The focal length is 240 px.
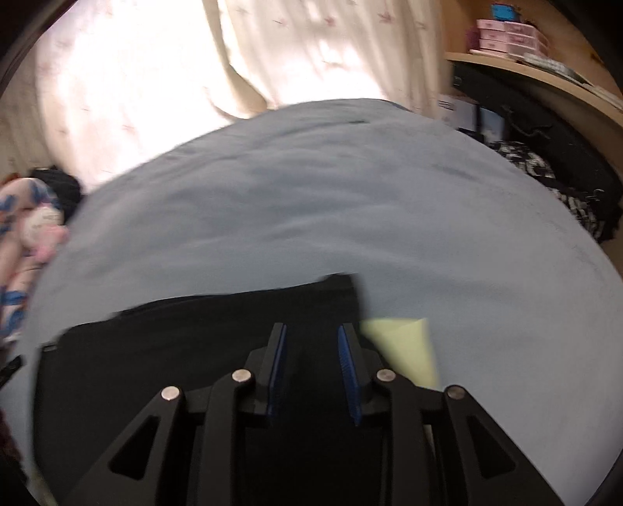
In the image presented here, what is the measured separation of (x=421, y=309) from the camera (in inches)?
7.43

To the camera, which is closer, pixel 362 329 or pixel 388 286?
pixel 362 329

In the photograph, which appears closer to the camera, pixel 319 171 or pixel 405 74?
pixel 319 171

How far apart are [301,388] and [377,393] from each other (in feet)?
0.28

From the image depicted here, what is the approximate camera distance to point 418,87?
72.3cm

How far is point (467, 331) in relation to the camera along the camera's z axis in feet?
0.54

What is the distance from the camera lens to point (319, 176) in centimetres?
35.4

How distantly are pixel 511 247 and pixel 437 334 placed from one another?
0.507 ft

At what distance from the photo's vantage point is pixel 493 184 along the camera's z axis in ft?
0.94

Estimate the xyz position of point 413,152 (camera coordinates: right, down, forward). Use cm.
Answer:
(18.2, -21.0, 37.1)

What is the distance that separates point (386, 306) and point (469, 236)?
5.45 inches

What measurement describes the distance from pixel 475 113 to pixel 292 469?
1.05 meters

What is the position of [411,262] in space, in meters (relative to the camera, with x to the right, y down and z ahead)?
(0.097, -0.006, 0.223)

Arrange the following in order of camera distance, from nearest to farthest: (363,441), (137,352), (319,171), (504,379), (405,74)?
(363,441)
(504,379)
(137,352)
(319,171)
(405,74)

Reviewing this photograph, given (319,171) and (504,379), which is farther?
(319,171)

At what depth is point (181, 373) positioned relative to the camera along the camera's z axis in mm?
144

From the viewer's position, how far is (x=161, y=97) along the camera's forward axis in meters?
0.64

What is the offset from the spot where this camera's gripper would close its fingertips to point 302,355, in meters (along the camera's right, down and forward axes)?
(-0.009, 0.025, 0.033)

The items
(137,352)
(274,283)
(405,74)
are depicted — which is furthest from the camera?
(405,74)

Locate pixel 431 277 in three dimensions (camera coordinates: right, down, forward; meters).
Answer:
(0.112, 0.009, 0.207)

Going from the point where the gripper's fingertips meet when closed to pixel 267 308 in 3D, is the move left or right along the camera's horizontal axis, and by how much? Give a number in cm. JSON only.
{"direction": "left", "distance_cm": 3.7}

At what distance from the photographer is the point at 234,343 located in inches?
6.59

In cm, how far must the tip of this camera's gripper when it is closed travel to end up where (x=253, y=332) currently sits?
6.6

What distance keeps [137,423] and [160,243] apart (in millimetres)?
340

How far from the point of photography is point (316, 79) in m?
0.76

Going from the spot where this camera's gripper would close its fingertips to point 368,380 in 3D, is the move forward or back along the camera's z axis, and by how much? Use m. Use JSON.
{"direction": "back", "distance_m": 0.058}

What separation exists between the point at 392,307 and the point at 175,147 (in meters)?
1.02
